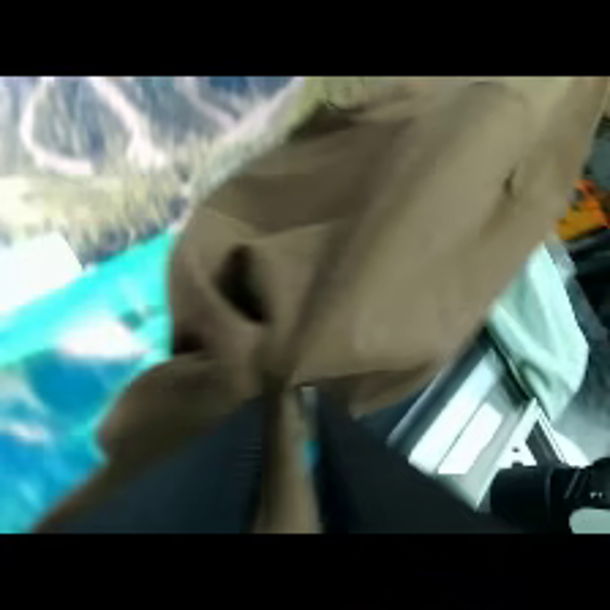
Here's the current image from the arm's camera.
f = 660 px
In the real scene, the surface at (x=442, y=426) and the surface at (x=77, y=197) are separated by 47.2 centimeters, point to point.
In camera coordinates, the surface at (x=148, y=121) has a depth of 62.2 centimeters.
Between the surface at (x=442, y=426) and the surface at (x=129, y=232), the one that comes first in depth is the surface at (x=129, y=232).
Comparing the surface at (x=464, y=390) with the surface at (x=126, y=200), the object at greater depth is the surface at (x=464, y=390).
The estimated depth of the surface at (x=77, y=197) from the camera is 55.0 centimeters.
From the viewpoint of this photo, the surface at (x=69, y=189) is 54.7 centimeters away.
